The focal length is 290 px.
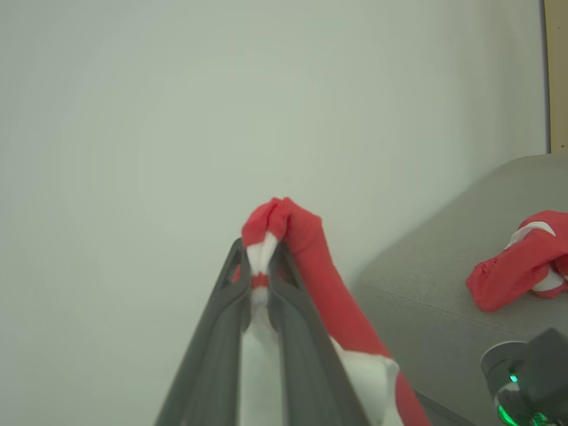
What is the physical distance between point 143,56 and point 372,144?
0.57 meters

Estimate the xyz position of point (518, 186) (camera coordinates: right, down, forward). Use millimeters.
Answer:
(699, -79, 892)

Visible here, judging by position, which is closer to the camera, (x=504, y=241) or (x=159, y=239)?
(x=159, y=239)

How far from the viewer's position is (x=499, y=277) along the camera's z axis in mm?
459

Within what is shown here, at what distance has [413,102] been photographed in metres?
0.84

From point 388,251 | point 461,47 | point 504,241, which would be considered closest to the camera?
point 504,241

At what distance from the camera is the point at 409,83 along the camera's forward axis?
0.82 meters

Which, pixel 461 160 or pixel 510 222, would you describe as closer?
pixel 510 222

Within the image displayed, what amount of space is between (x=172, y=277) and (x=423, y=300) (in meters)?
0.48

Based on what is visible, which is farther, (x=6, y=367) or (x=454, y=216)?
(x=454, y=216)

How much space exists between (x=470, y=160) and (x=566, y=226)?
0.67 m

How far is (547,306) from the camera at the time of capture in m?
0.46

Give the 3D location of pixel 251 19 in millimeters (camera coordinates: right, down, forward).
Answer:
(-62, -371, 534)

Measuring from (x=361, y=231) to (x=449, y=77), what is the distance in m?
0.60

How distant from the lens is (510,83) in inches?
46.77

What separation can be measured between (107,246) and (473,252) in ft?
2.30

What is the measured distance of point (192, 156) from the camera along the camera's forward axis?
0.51 metres

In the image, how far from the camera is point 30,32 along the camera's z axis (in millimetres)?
350

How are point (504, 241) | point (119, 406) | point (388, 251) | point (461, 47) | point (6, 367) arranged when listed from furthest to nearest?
point (461, 47) → point (388, 251) → point (504, 241) → point (119, 406) → point (6, 367)

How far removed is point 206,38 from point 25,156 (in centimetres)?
34.5

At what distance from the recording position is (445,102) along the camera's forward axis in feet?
3.07

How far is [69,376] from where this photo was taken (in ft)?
1.43

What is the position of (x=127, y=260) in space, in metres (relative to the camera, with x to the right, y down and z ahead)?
(-0.263, 0.080, 0.467)
